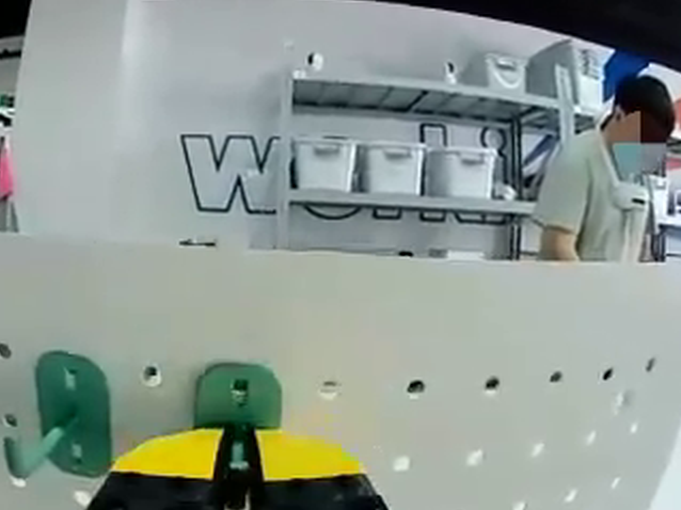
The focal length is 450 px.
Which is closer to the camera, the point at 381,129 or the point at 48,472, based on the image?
the point at 48,472

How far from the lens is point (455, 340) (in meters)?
0.130

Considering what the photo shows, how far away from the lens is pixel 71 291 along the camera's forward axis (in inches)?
4.42

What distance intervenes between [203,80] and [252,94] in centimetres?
31.1

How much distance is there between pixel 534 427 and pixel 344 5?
2.842 metres

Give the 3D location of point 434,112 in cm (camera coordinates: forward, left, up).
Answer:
(252.1, -57.6, 80.9)

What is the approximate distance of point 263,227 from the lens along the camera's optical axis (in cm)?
249.9

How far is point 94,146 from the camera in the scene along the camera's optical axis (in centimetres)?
216.9

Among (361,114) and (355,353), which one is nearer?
(355,353)

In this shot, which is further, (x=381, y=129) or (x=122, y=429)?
(x=381, y=129)

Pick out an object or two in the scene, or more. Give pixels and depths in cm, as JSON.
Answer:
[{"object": "white perforated mounting plate", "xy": [481, 397], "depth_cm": 13.3}]

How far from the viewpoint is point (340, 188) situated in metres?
2.045

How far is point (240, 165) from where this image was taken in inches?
97.13

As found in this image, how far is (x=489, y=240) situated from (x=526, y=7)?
1.596m

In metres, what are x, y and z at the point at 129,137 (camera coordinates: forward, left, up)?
(2.311, 1.188, 0.671)

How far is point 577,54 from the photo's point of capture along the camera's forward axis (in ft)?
7.561

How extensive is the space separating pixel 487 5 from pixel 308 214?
1.864 metres

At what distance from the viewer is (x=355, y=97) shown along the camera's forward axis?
228.9cm
